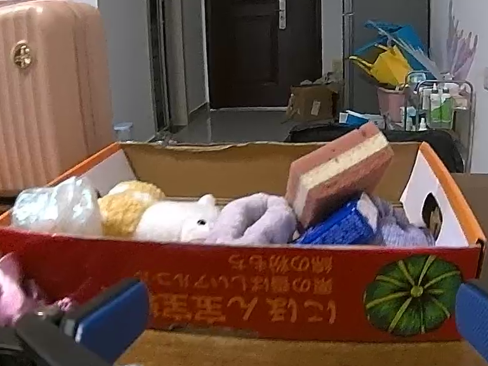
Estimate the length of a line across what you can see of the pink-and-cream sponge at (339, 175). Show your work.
Actual size ≈ 3.9 cm
Opposite edges: (323, 145), (350, 195)
Size in pixels = sqrt((350 - 323)^2 + (195 - 145)^2) = 57 px
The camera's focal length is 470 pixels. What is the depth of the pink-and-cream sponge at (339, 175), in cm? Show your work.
Depth = focal length * actual size / size in pixels = 470 * 3.9 / 57 = 32.2 cm
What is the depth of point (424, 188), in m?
0.41
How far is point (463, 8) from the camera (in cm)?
203.3
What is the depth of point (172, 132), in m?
3.77
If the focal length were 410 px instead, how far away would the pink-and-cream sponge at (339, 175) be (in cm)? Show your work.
Depth = focal length * actual size / size in pixels = 410 * 3.9 / 57 = 28.1 cm
